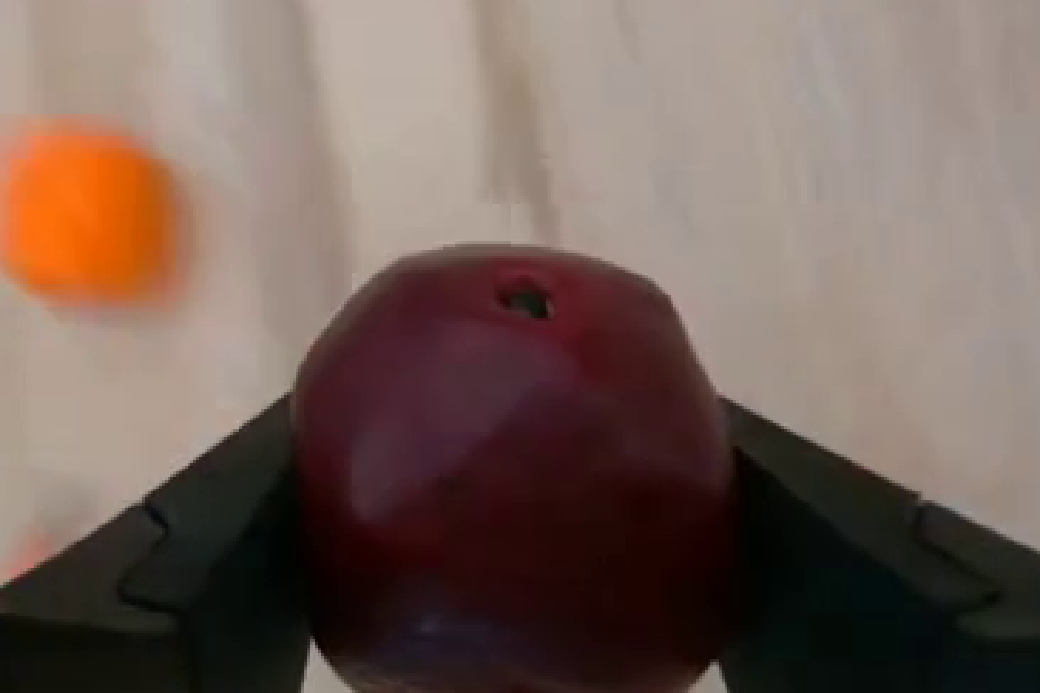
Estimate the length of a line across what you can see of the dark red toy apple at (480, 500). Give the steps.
True size ≈ 3.7 cm
Edge pixels: (304, 517), (732, 476)
Apparent size = √((732 - 304)² + (517 - 476)²) = 430 px
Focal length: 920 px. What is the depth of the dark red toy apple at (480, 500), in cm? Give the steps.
Depth = focal length × true size / apparent size = 920 × 3.7 / 430 = 7.9 cm
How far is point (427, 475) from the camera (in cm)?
7.6
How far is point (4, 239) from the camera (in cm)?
20.9
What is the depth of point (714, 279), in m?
0.184
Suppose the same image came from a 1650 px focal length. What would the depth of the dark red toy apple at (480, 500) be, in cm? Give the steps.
Depth = focal length × true size / apparent size = 1650 × 3.7 / 430 = 14.2 cm
